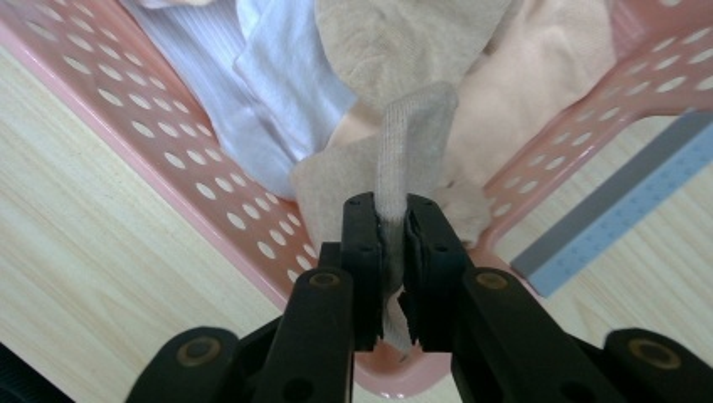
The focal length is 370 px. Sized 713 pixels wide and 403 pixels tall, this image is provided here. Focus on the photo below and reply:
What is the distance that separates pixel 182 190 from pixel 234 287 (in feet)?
0.351

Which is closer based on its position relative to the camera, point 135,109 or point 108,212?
point 135,109

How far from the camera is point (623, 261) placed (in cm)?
20.5

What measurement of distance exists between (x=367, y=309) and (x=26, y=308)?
0.788ft

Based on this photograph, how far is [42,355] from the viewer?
218mm

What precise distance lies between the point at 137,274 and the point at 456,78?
0.664 ft

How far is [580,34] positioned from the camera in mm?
172

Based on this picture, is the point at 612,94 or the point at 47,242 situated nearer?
the point at 612,94

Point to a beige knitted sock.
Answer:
(404, 158)

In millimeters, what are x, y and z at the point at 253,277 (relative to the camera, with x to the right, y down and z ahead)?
(-34, 25, 120)

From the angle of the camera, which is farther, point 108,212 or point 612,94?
point 108,212

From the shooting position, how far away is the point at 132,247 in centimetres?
20.7

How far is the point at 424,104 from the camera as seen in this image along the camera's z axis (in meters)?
0.114

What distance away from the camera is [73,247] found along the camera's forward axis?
8.15 inches

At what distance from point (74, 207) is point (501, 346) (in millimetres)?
234

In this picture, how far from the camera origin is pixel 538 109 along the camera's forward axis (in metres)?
0.186

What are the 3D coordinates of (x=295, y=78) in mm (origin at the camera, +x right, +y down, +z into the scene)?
(-27, -56, 165)

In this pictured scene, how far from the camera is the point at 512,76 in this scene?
18.4 centimetres
